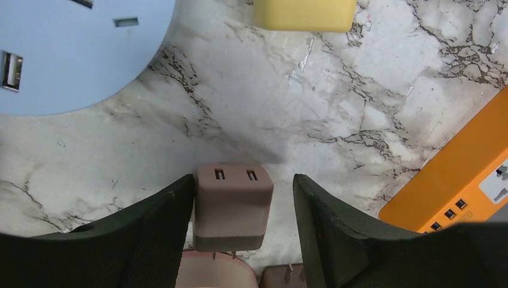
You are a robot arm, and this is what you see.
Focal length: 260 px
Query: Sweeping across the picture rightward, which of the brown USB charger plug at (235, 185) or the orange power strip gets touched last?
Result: the orange power strip
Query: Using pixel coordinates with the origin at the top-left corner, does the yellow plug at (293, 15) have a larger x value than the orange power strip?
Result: no
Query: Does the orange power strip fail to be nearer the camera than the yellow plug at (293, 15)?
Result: yes
